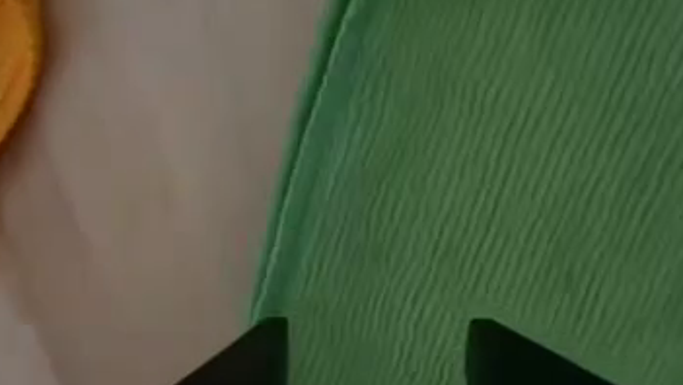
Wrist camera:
(1) distance from camera to the surface at <662, 366>?
Options: 0.382 metres | 0.212 metres | 0.065 metres | 0.117 metres
Solution: 0.117 metres
(2) What's the 3D distance the surface at <680, 137> to the surface at <144, 282>?
Options: 0.031 metres | 0.112 metres | 0.211 metres | 0.059 metres
Solution: 0.112 metres
(3) Estimate the distance from the camera to the surface at <680, 137>.
Options: 0.035 metres | 0.202 metres | 0.063 metres | 0.113 metres
Solution: 0.113 metres
(4) What's the depth of the surface at <144, 282> in this frame?
Options: 0.290 metres | 0.068 metres | 0.140 metres
Solution: 0.140 metres
(5) So how much further back is the surface at <170, 207> than the surface at <230, 356>, then?
Options: 0.053 metres | 0.027 metres
Solution: 0.053 metres
(6) Need depth of the surface at <454, 207> from the camera.
Options: 0.187 metres | 0.293 metres | 0.120 metres | 0.457 metres
Solution: 0.120 metres
